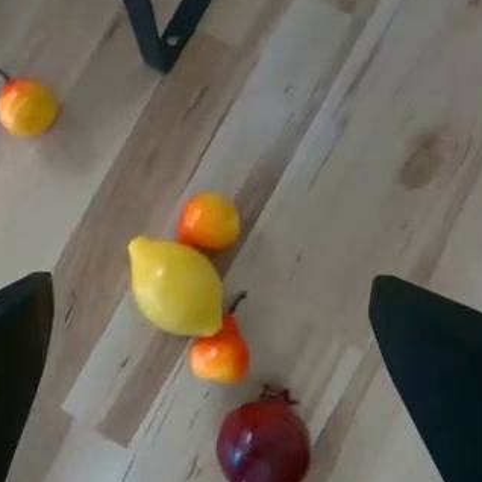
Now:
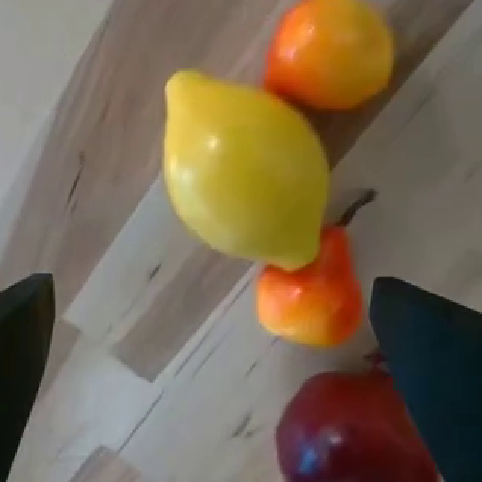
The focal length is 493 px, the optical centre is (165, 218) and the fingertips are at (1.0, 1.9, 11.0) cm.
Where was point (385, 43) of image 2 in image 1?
[235, 215]
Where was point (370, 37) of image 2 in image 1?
[228, 213]
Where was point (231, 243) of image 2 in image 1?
[174, 324]
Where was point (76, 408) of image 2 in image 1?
[73, 475]
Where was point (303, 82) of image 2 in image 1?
[199, 237]
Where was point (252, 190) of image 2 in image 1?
[183, 293]
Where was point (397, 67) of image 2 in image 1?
[243, 226]
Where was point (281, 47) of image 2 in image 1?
[186, 221]
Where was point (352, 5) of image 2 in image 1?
[218, 199]
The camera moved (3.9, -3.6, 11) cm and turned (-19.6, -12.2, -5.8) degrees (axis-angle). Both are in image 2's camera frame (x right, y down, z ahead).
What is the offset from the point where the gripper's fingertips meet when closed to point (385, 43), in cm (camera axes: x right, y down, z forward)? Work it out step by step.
Same point in image 1: (235, 215)
Lens distortion: small, but the shift is too small to rely on once the turn is undone
Depth ≈ 12.7 cm
Right of the camera = (x − centre x) × depth ÷ focal length = (385 − 165) × 12.7 ÷ 493 = 5.7 cm
Down from the camera = (y − centre y) × depth ÷ focal length = (43 − 218) × 12.7 ÷ 493 = -4.5 cm
From the fingertips = (right, down, depth) − fingertips = (5.7, -4.5, 12.7) − (1.0, 1.9, 11.0) = (4.7, -6.4, 1.7) cm
Between the fingers? no
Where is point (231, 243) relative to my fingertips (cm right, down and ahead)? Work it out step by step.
Same point in image 1: (174, 324)
Lens distortion: small
With the camera's turn undone = (174, 324) rotated by (19.6, 12.2, 5.8) degrees = (279, 159)
Shift in y = 159 − 243 = -84 px
Pixels from centre = 159 − 218 = -59 px
Depth = (focal length × move down − pixels from centre × move ahead) ÷ shift = (493 × (-3.6) − (-59) × 11) ÷ (-84) = (-1774.8 − (-649)) ÷ (-84) = -1125.8 ÷ (-84) = 13.4 cm
Right of the camera = (x − centre x) × depth ÷ focal length = (231 − 165) × 13.4 ÷ 493 = 1.8 cm
Down from the camera = (y − centre y) × depth ÷ focal length = (243 − 218) × 13.4 ÷ 493 = 0.7 cm
From the fingertips = (right, down, depth) − fingertips = (1.8, 0.7, 13.4) − (1.0, 1.9, 11.0) = (0.8, -1.2, 2.4) cm
Between the fingers? no
